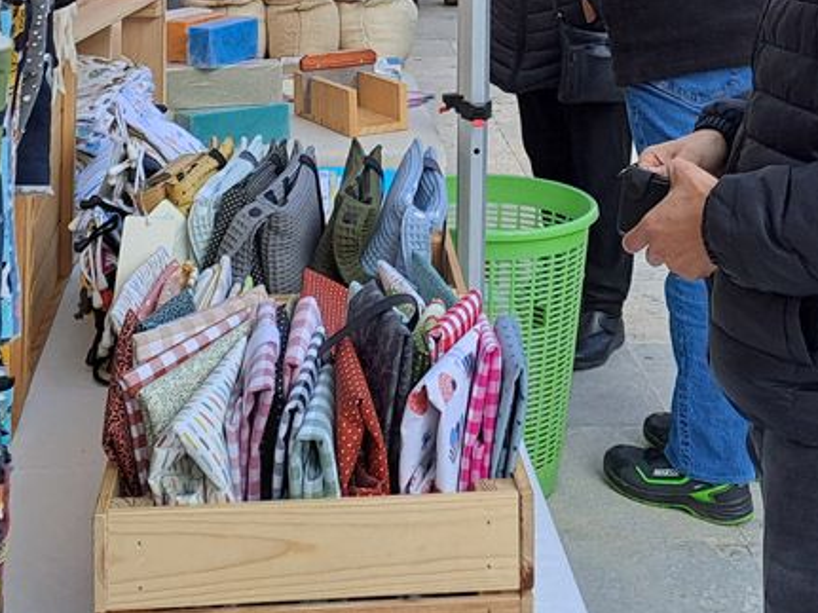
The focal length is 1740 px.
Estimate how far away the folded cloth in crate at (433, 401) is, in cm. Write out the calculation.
Edges: (476, 327), (452, 492)
Physical size ≈ 21.4 cm
Apparent size = √((476 - 452)² + (492 - 327)²) = 167 px
Distance from the camera = focal length · physical size / apparent size = 1740 · 21.4 / 167 = 223.0 cm
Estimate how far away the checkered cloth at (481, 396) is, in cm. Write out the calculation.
Edges: (493, 323), (473, 489)
Physical size ≈ 21.8 cm
Apparent size = √((493 - 473)² + (489 - 323)²) = 167 px
Distance from the camera = focal length · physical size / apparent size = 1740 · 21.8 / 167 = 227.1 cm
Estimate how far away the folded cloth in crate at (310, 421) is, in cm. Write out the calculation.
Edges: (322, 360), (329, 498)
Physical size ≈ 17.5 cm
Apparent size = √((329 - 322)² + (498 - 360)²) = 138 px
Distance from the camera = focal length · physical size / apparent size = 1740 · 17.5 / 138 = 220.7 cm
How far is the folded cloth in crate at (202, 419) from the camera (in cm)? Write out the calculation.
Edges: (235, 329), (224, 502)
Physical size ≈ 21.6 cm
Apparent size = √((235 - 224)² + (502 - 329)²) = 173 px
Distance from the camera = focal length · physical size / apparent size = 1740 · 21.6 / 173 = 217.2 cm
